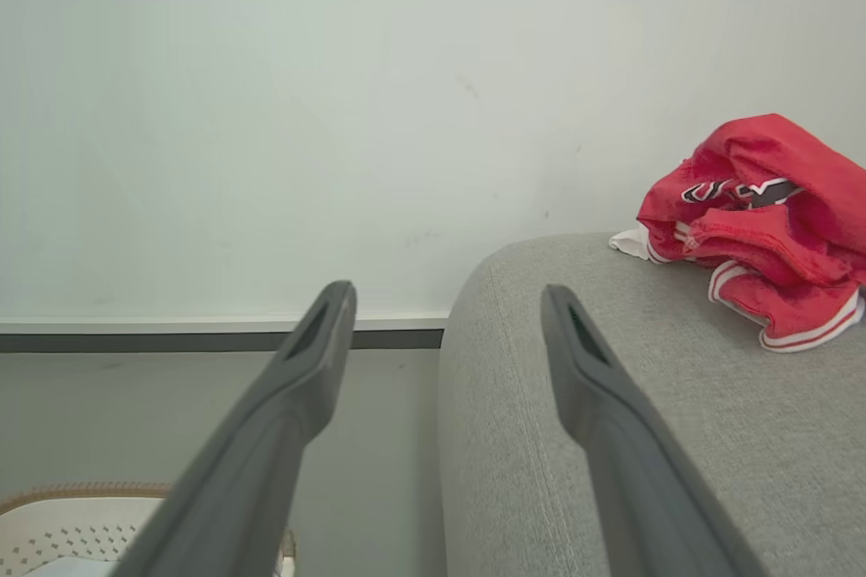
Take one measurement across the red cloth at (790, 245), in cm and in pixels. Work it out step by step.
Physical size ≈ 11.2 cm
Edge pixels: (738, 310), (856, 165)
Size in pixels = √((856 − 738)² + (310 − 165)²) = 187 px
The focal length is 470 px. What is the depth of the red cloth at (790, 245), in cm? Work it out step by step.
Distance from the camera = focal length × physical size ÷ size in pixels = 470 × 11.2 ÷ 187 = 28.1 cm
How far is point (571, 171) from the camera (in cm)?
68.0
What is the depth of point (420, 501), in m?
0.582
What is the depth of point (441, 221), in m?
0.707
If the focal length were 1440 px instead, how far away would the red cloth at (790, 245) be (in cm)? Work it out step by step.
Distance from the camera = focal length × physical size ÷ size in pixels = 1440 × 11.2 ÷ 187 = 86.2 cm
